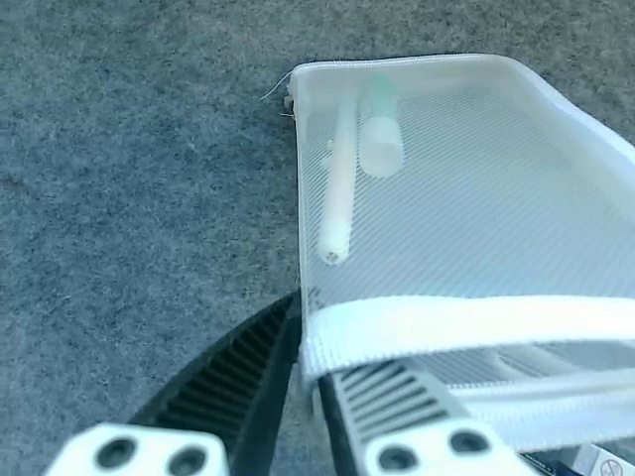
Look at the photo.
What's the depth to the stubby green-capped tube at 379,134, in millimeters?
273 millimeters
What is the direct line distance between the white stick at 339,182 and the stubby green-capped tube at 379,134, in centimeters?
4.5 centimeters
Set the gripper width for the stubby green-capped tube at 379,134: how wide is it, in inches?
0.9 inches
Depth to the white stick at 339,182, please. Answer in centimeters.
25.4 centimeters
